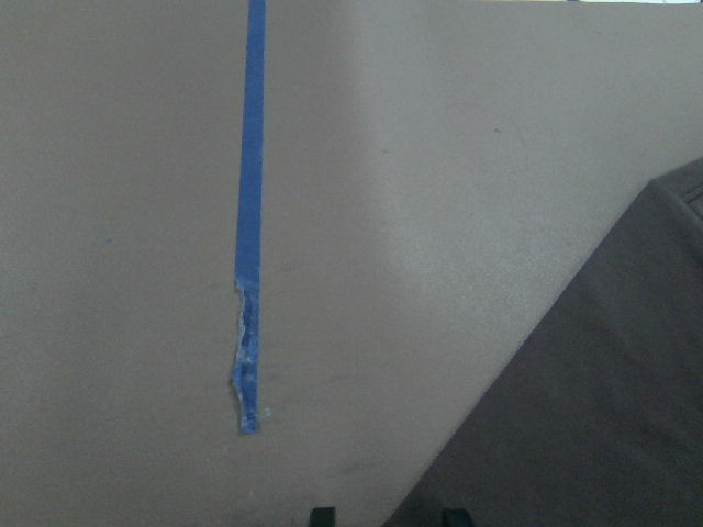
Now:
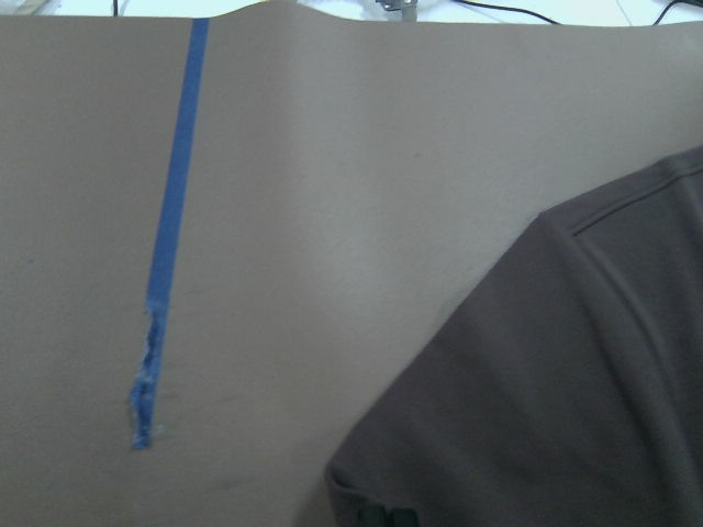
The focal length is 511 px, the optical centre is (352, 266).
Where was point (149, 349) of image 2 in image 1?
[246, 329]
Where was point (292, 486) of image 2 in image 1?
[417, 469]
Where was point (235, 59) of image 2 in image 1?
[298, 39]
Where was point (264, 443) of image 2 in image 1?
[380, 424]
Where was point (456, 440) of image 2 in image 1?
[584, 417]
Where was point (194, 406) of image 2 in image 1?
[301, 387]
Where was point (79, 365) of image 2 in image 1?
[173, 346]
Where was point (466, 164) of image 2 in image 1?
[549, 135]
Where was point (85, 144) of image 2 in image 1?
[153, 123]
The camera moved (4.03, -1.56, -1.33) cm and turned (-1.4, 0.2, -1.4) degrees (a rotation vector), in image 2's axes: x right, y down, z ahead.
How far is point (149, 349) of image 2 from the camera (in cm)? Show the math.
Match in image 1: (246, 329)
Lens distortion: small
Corrected for the turn = (246, 329) rotated by (1.4, -0.2, 1.4) degrees = (243, 314)
Parallax in x = 243 - 149 = 94 px
Pixels from centre = 243 - 352 = -109 px
Depth = (focal length * move right - pixels from centre * move ahead) / parallax = (511 * 4.03 - (-109) * (-1.33)) / 94 = (2059.33 - 144.97) / 94 = 1914.36 / 94 = 20.4 cm
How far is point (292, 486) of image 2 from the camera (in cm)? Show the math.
Match in image 1: (417, 469)
Lens distortion: small
Corrected for the turn = (417, 469) rotated by (1.4, -0.2, 1.4) degrees = (410, 456)
Parallax in x = 410 - 292 = 118 px
Pixels from centre = 410 - 352 = 58 px
Depth = (focal length * move right - pixels from centre * move ahead) / parallax = (511 * 4.03 - 58 * (-1.33)) / 118 = (2059.33 - (-77.14)) / 118 = 2136.47 / 118 = 18.1 cm
